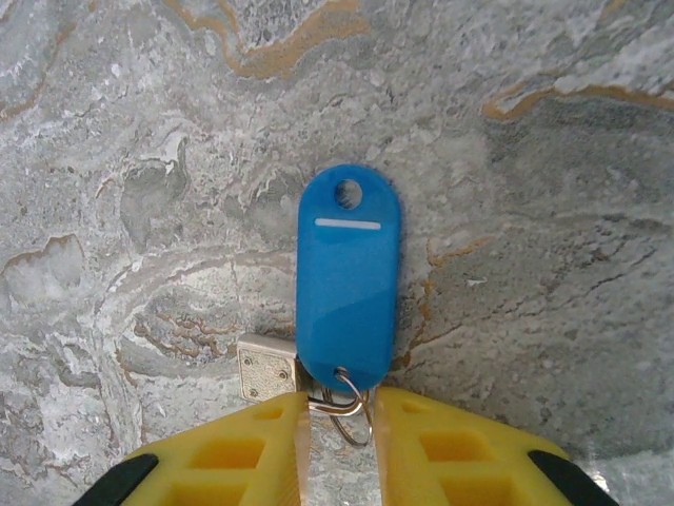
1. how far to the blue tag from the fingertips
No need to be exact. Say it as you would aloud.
Four centimetres
